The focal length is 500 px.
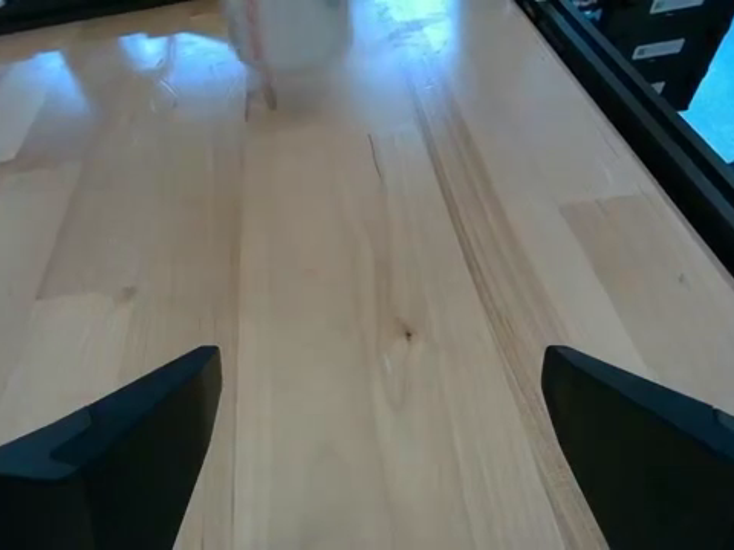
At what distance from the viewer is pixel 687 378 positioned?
0.17 m

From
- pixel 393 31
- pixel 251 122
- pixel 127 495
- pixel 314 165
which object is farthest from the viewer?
pixel 393 31

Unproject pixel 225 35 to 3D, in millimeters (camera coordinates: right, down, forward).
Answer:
(-102, -172, 349)

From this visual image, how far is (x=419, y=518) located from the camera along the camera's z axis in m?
0.14

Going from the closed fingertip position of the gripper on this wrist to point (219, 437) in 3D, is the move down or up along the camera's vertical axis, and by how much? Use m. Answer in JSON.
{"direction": "down", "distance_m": 0.035}

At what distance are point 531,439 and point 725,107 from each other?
166.4cm

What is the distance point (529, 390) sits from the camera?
6.60 inches

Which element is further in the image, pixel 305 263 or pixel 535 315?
pixel 305 263

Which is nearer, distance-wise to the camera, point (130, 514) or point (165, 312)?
point (130, 514)

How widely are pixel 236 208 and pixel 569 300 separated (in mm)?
150

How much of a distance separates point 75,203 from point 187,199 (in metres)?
0.06

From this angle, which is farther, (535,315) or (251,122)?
(251,122)

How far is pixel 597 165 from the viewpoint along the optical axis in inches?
9.21

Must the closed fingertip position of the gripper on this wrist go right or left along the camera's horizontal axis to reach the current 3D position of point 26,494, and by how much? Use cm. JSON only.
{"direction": "left", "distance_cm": 3.6}

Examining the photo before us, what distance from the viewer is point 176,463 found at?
0.08 m

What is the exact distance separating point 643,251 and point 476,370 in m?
0.09

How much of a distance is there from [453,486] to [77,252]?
0.632 ft

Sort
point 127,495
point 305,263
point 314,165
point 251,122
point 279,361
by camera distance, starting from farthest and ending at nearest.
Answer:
point 251,122 → point 314,165 → point 305,263 → point 279,361 → point 127,495

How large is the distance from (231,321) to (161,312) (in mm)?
32

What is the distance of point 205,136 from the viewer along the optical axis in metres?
0.27

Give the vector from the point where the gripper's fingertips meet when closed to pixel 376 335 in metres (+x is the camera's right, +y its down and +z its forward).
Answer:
(0.002, 0.002, 0.074)

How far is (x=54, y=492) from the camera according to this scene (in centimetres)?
5.2

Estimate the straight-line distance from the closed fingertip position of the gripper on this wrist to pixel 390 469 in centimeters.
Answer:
6.0

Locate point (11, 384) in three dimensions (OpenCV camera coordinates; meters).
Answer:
(-0.138, 0.042, 0.180)

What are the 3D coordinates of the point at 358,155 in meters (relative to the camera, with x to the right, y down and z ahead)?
(-0.005, -0.061, 0.252)

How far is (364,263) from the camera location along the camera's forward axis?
20.7cm

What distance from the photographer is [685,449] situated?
70 mm
